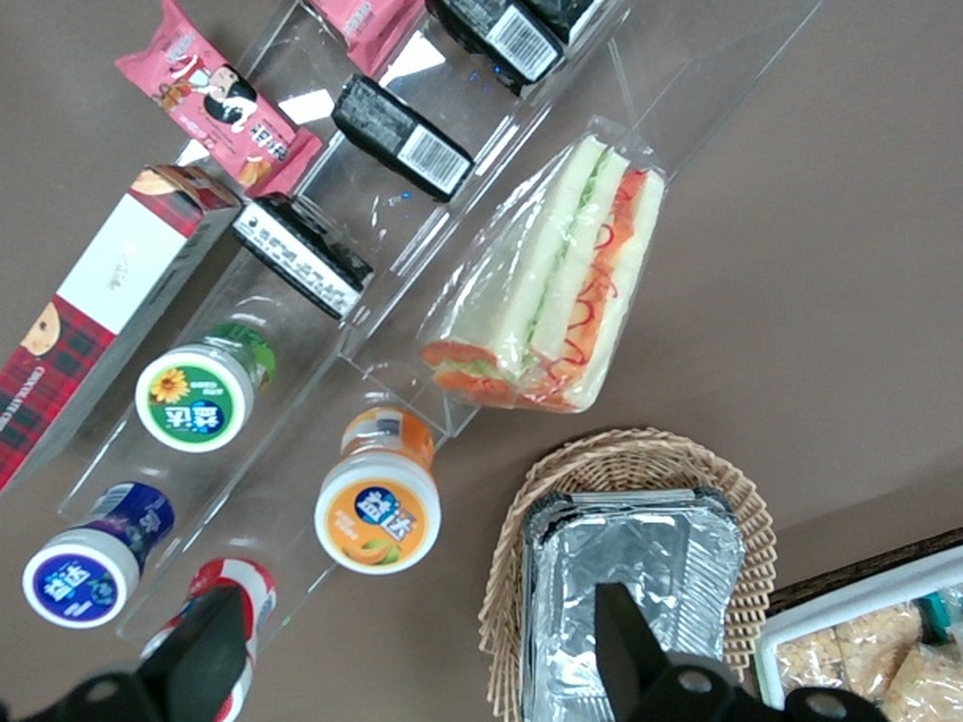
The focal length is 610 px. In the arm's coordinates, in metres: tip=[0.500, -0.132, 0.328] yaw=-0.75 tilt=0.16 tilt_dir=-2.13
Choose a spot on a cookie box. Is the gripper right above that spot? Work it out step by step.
Cookie box: at (173, 214)
Spot straight below the gripper: (435, 388)
Gap right in the image ≈ -0.144 m
Gap up in the image ≈ 0.093 m
Image right, in the arm's axes = (cos(yaw), sin(yaw)) = (cos(-0.75), sin(-0.75)) = (0.732, -0.682)
Image up, in the arm's axes = (-sin(yaw), cos(yaw)) = (0.682, 0.732)
Move = gap right × image right + gap up × image up = -0.144 × (0.732, -0.682) + 0.093 × (0.682, 0.732) = (-0.042, 0.166) m
Goal = tip + move = (0.500, -0.132) + (-0.042, 0.166) = (0.458, 0.034) m
Distance to move = √((-0.042)² + 0.166²) = 0.171 m
Lined up (within 0.02 m)? 0.171 ≥ 0.02, so no
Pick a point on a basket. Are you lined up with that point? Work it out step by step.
Basket: at (651, 467)
Spot straight below the gripper: (435, 388)
Gap right in the image ≈ 0.175 m
Gap up in the image ≈ -0.123 m
Image right, in the arm's axes = (cos(yaw), sin(yaw)) = (cos(-0.75), sin(-0.75)) = (0.732, -0.682)
Image up, in the arm's axes = (-sin(yaw), cos(yaw)) = (0.682, 0.732)
Move = gap right × image right + gap up × image up = 0.175 × (0.732, -0.682) + (-0.123) × (0.682, 0.732) = (0.044, -0.209) m
Goal = tip + move = (0.500, -0.132) + (0.044, -0.209) = (0.544, -0.341) m
Distance to move = √(0.044² + (-0.209)²) = 0.214 m
Lined up (within 0.02 m)? 0.214 ≥ 0.02, so no
